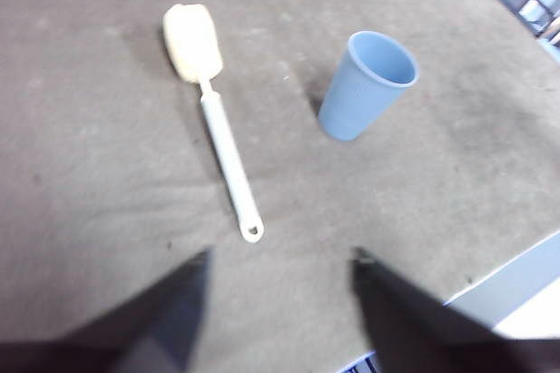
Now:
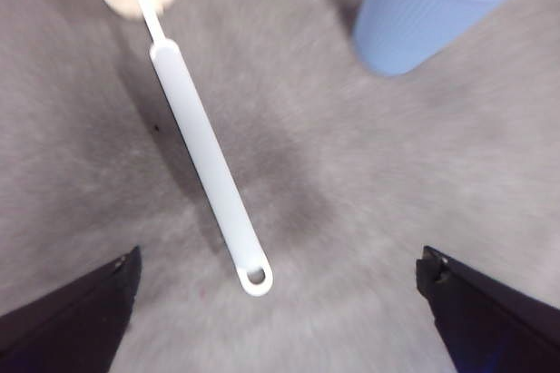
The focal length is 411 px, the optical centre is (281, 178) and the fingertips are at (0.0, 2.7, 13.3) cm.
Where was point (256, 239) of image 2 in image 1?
[255, 208]
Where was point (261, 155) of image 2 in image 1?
[259, 167]
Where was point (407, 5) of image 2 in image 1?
[351, 89]
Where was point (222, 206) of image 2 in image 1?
[236, 184]
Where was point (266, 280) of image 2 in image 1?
[258, 234]
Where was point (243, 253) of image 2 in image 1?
[246, 214]
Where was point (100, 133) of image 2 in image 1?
[162, 138]
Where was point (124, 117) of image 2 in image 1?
[177, 132]
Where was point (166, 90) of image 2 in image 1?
[207, 118]
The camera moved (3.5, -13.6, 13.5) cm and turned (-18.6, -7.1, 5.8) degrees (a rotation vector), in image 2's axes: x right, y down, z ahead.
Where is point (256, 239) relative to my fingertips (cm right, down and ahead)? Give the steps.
Match in image 1: (255, 208)
Lens distortion: small
With the camera's turn undone = (255, 208) rotated by (18.6, 7.1, -5.8) degrees = (303, 72)
Shift in y = 72 - 239 = -167 px
Pixels from centre = 72 - 178 = -106 px
Depth = (focal length * move down - pixels from centre * move ahead) / shift = (411 * (-13.6) - (-106) * 13.5) / (-167) = (-5589.6 - (-1431)) / (-167) = -4158.6 / (-167) = 24.9 cm
Right of the camera = (x - centre x) * depth / focal length = (256 - 281) * 24.9 / 411 = -1.5 cm
Down from the camera = (y - centre y) * depth / focal length = (239 - 178) * 24.9 / 411 = 3.7 cm
Offset = (right, down, depth) - fingertips = (-1.5, 3.7, 24.9) - (0.0, 2.7, 13.3) = (-1.5, 1.0, 11.6) cm
Between the fingers? no
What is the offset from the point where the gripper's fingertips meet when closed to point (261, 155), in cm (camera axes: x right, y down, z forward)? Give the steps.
Match in image 1: (259, 167)
Lens distortion: small
With the camera's turn undone = (259, 167) rotated by (18.6, 7.1, -5.8) degrees = (302, 27)
Shift in y = 27 - 155 = -128 px
Pixels from centre = 27 - 178 = -151 px
Depth = (focal length * move down - pixels from centre * move ahead) / shift = (411 * (-13.6) - (-151) * 13.5) / (-128) = (-5589.6 - (-2038.5)) / (-128) = -3551.1 / (-128) = 27.7 cm
Right of the camera = (x - centre x) * depth / focal length = (261 - 281) * 27.7 / 411 = -1.3 cm
Down from the camera = (y - centre y) * depth / focal length = (155 - 178) * 27.7 / 411 = -1.6 cm
Offset = (right, down, depth) - fingertips = (-1.3, -1.6, 27.7) - (0.0, 2.7, 13.3) = (-1.3, -4.3, 14.4) cm
Between the fingers? no
